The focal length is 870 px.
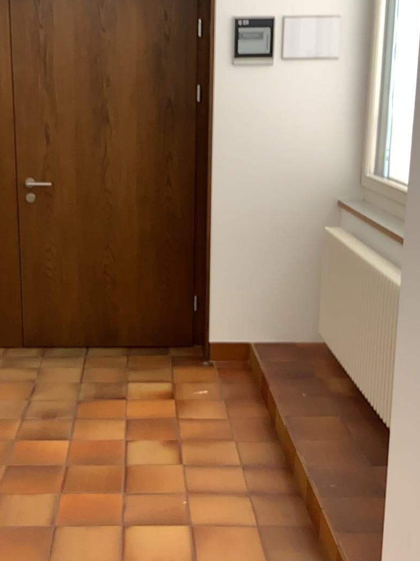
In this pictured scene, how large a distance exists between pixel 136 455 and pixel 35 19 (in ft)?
8.27

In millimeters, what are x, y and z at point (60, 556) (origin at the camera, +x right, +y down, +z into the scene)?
(-512, 944, 2924)

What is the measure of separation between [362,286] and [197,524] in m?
1.44

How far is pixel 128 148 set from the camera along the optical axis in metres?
4.95

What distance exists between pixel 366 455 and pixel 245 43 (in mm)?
2278

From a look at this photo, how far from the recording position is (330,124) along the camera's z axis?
15.7 feet

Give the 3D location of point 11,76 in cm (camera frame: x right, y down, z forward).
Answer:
(-112, -115, 483)

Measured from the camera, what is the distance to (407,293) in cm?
196

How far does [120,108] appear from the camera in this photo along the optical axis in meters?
4.92

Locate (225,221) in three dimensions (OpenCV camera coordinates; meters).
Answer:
(0.08, -0.33, 4.83)

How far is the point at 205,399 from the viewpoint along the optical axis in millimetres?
4403

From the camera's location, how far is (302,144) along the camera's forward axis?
4.79 m

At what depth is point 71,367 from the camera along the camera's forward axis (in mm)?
4840

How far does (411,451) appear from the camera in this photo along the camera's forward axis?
209 centimetres

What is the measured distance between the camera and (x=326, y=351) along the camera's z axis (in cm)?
477
